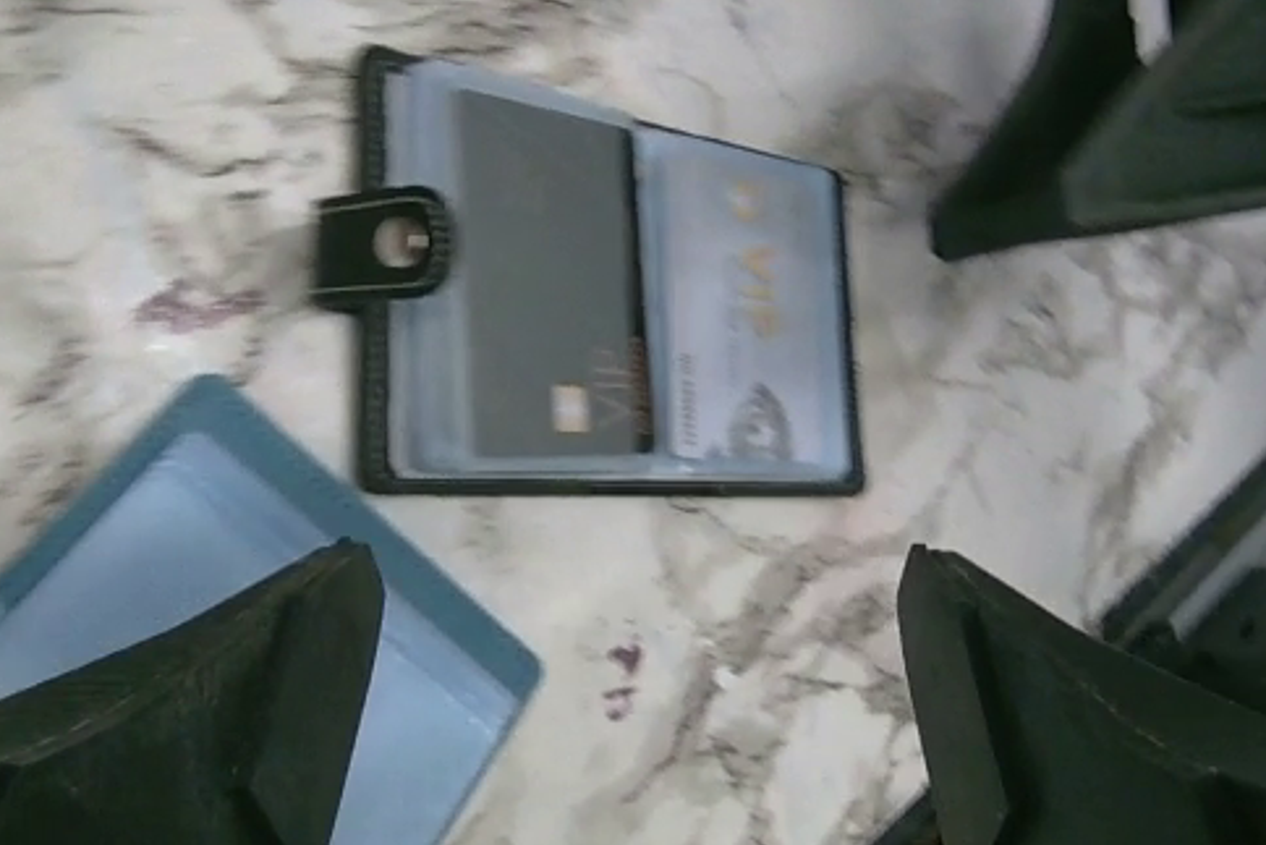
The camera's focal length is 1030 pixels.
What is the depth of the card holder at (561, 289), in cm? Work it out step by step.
Real size ~ 10.0 cm
Opposite edges: (587, 491), (590, 102)
Apparent size = sqrt((590 - 587)**2 + (491 - 102)**2) = 389 px
Depth = focal length * real size / apparent size = 1030 * 10.0 / 389 = 26.5 cm
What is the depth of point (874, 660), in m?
0.325
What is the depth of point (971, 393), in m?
0.371
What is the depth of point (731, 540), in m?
0.293
